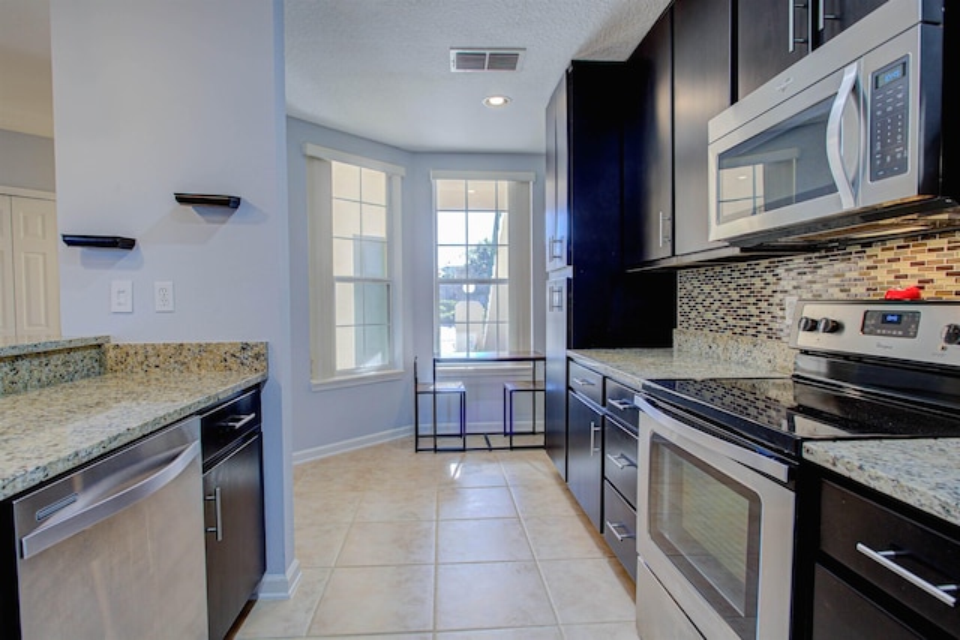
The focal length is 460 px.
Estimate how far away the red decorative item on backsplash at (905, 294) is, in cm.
128.7
